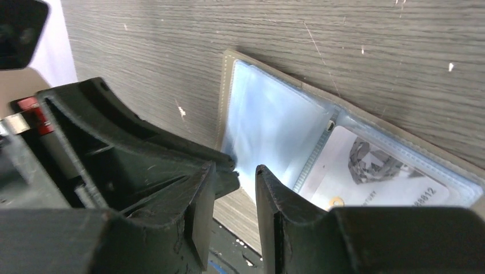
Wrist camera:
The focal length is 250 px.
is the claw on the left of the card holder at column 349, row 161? yes
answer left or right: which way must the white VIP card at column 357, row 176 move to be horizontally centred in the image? left
